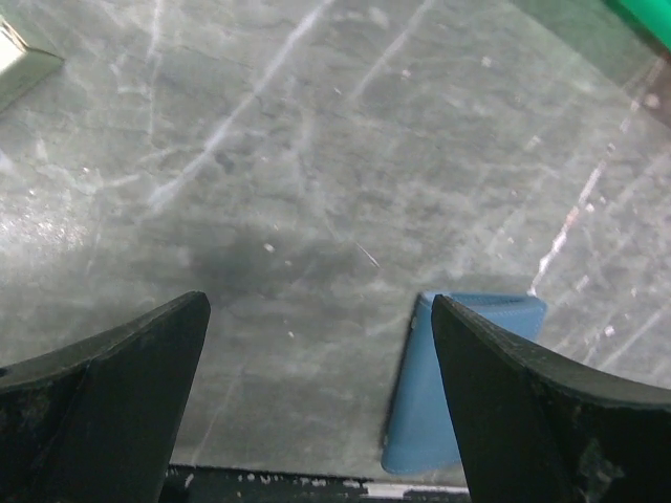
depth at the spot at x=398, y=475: 0.25 meters.
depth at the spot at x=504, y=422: 0.09 meters.
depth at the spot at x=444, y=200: 0.19 meters.
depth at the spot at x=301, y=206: 0.17 meters.
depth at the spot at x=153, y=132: 0.14 meters.
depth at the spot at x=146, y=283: 0.16 meters.
